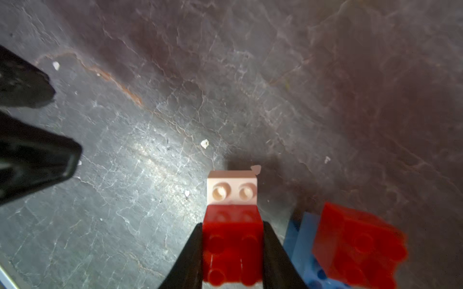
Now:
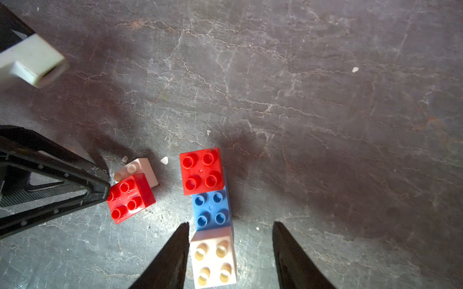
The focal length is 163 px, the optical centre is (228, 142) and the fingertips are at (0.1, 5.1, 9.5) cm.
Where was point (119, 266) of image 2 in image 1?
[158, 264]
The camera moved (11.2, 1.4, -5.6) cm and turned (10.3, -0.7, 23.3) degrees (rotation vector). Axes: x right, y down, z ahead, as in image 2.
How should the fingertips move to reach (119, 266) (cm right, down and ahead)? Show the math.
In image 1: (158, 264)
Lens distortion: small
Without the rotation = (158, 264) rotated by (-10.3, 0.7, -23.3) degrees = (218, 339)
Disparity in x = 218 − 119 = 99 px
Pixels from centre = 218 − 228 = -10 px
Depth = (focal length × move right − pixels from centre × move ahead) ÷ disparity = (163 × 11.2 − (-10) × (-5.6)) ÷ 99 = (1825.6 − 56) ÷ 99 = 1769.6 ÷ 99 = 17.9 cm
Right of the camera ≈ -12.1 cm
Down from the camera ≈ 12.9 cm
From the fingertips = (right, down, depth) − fingertips = (-12.1, 12.9, 17.9) − (0.1, 5.1, 9.5) = (-12.2, 7.8, 8.4) cm
Between the fingers? no
